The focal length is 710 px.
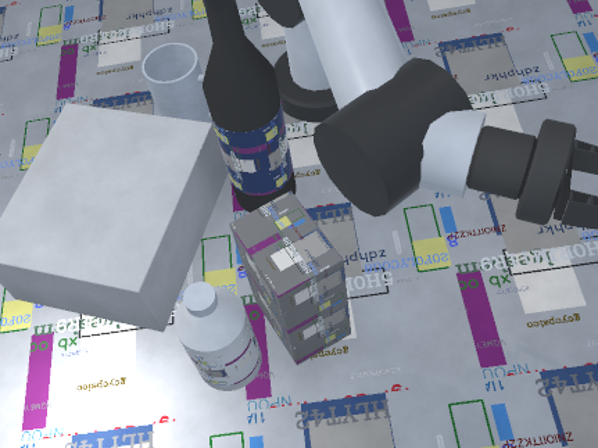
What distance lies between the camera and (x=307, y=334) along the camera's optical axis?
0.702 meters

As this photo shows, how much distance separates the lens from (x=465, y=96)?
0.594 metres

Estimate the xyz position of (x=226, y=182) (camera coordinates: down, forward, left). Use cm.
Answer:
(-5.2, 89.3, 9.2)

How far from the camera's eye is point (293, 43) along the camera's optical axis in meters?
0.865

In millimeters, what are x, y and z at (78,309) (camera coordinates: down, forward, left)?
(98, 798, 253)

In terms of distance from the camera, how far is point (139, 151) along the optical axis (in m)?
0.810

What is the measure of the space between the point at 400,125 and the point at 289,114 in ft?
1.244

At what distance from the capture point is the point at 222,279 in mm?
813

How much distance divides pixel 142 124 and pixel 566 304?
51.6cm

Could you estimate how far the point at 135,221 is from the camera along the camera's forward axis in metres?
0.755

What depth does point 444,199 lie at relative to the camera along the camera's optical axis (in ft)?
2.766

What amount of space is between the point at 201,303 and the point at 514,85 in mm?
534

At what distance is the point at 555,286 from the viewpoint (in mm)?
764

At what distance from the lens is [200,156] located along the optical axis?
0.803 metres

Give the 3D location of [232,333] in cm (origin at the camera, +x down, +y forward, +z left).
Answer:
(10.2, 65.4, 6.3)
